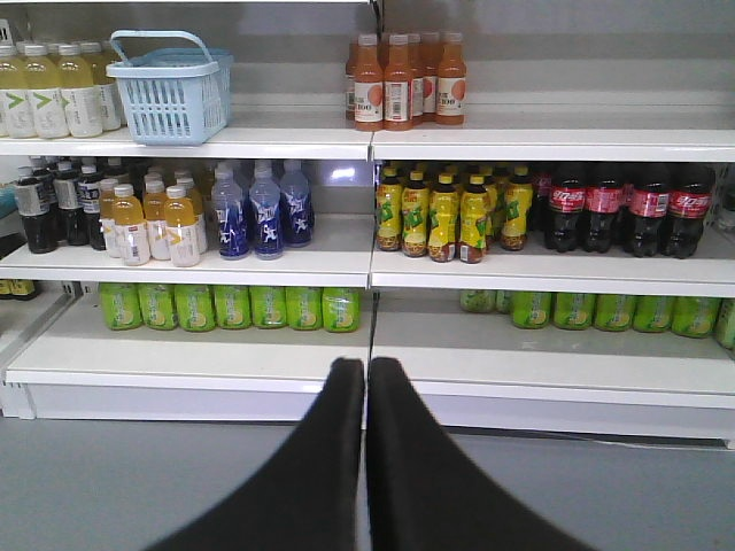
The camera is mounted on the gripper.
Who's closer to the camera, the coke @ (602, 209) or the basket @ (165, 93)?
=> the basket
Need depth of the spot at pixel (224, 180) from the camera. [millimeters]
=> around 1296 mm
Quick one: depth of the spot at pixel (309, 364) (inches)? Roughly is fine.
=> around 55 in
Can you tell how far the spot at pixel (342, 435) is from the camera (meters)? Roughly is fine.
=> around 0.08 m
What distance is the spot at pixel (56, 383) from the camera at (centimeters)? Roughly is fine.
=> around 140 cm
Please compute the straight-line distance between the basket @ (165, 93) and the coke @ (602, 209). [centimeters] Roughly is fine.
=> around 98 cm
